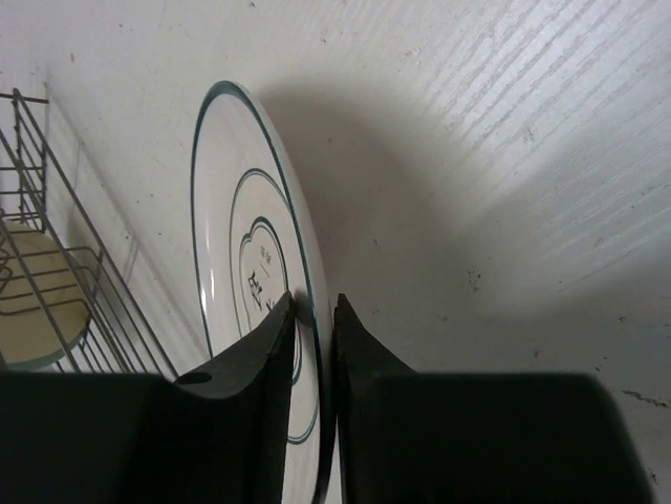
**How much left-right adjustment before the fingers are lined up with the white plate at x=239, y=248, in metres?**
Left: 0.040 metres.

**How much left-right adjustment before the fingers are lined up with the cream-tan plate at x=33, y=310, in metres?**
Left: 0.259 metres.

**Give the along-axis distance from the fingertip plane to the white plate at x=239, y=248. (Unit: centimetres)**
4.7 centimetres.

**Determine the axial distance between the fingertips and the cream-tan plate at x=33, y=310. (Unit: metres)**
0.105 metres.

